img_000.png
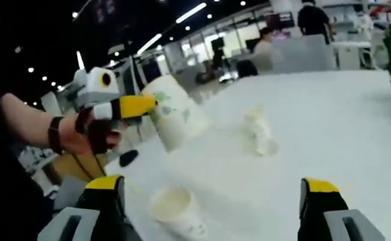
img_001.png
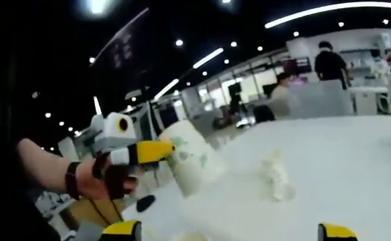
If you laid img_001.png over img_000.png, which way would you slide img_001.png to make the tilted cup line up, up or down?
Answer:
up
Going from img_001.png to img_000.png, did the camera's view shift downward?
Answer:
yes
